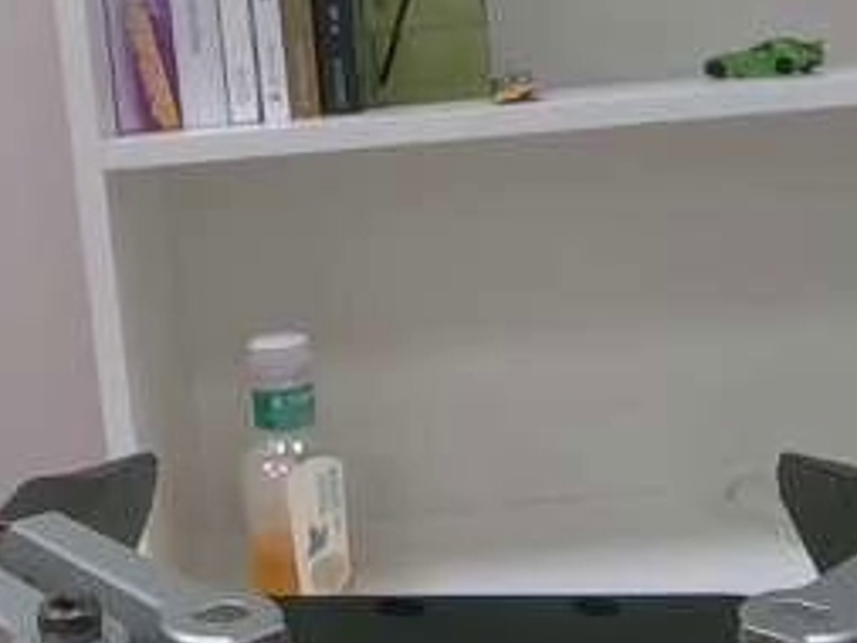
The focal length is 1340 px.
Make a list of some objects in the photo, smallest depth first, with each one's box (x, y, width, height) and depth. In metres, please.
1. plastic bottle: [244, 332, 108, 264]; 0.857 m
2. green toy car: [705, 37, 122, 44]; 0.898 m

